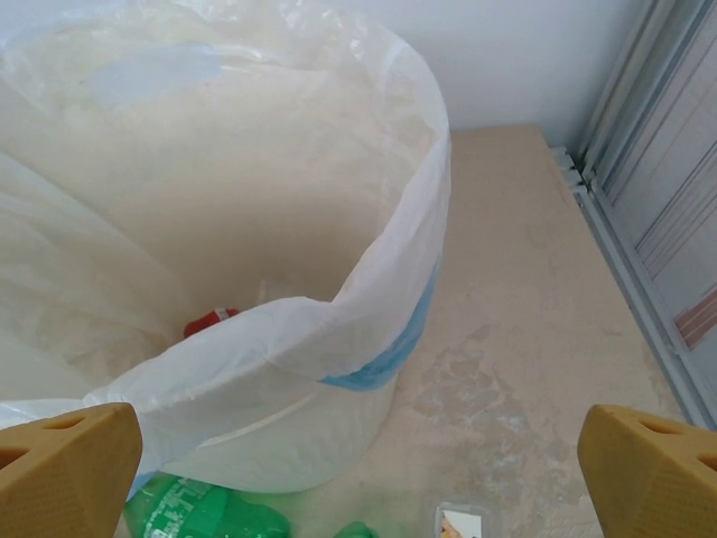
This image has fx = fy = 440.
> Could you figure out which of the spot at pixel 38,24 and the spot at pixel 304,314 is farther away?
It's the spot at pixel 38,24.
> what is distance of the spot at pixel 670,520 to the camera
I'd say 68 mm.
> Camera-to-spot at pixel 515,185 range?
567 mm from the camera.
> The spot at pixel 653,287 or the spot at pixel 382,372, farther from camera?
It would be the spot at pixel 653,287.
